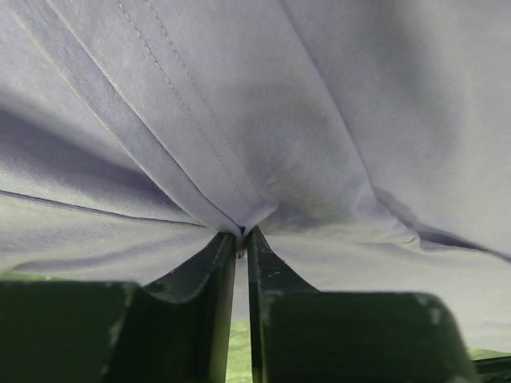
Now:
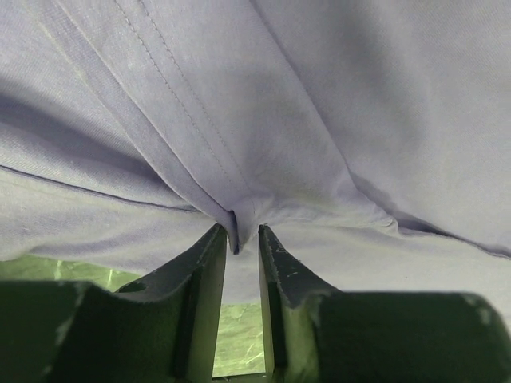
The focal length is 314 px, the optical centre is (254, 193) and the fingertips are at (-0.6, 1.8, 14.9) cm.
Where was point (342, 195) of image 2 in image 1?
[362, 210]
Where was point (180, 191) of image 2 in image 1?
[187, 206]
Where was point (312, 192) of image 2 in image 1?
[330, 207]
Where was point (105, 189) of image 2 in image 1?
[103, 207]
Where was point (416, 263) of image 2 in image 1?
[434, 275]
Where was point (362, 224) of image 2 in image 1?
[381, 239]
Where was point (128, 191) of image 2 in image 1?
[129, 207]
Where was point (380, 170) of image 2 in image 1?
[404, 179]
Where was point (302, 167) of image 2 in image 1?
[320, 178]
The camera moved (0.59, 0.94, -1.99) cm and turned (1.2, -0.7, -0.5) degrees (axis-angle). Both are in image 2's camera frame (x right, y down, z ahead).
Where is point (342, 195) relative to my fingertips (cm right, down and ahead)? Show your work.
Same point in image 1: (362, 210)
Lens distortion: small
With the camera's turn undone = (362, 210) rotated by (-1.2, 0.7, 0.5) degrees = (366, 218)
Shift in x = 366 - 342 = 24 px
Pixels from centre = 366 - 254 = 112 px
Depth = (focal length · move right - pixels from centre · move ahead) / shift = (314 · 0.59 - 112 · (-1.99)) / 24 = (185.26 - (-222.88)) / 24 = 408.14 / 24 = 17.0 cm
Right of the camera = (x - centre x) · depth / focal length = (342 - 254) · 17.0 / 314 = 4.8 cm
Down from the camera = (y - centre y) · depth / focal length = (195 - 193) · 17.0 / 314 = 0.1 cm
From the fingertips = (right, down, depth) - fingertips = (4.8, 0.1, 17.0) - (-0.6, 1.8, 14.9) = (5.4, -1.7, 2.1) cm
Between the fingers? no
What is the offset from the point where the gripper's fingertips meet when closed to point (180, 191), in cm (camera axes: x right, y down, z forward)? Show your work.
Same point in image 1: (187, 206)
Lens distortion: small
With the camera's turn undone = (187, 206) rotated by (-1.2, 0.7, 0.5) degrees = (191, 212)
Shift in y = 212 - 191 = 21 px
Pixels from centre = 212 - 193 = 19 px
Depth = (focal length · move down - pixels from centre · move ahead) / shift = (314 · 0.94 - 19 · (-1.99)) / 21 = (295.16 - (-37.81)) / 21 = 332.97 / 21 = 15.9 cm
Right of the camera = (x - centre x) · depth / focal length = (180 - 254) · 15.9 / 314 = -3.7 cm
Down from the camera = (y - centre y) · depth / focal length = (191 - 193) · 15.9 / 314 = -0.1 cm
From the fingertips = (right, down, depth) - fingertips = (-3.7, -0.1, 15.9) - (-0.6, 1.8, 14.9) = (-3.1, -1.9, 1.0) cm
Between the fingers? no
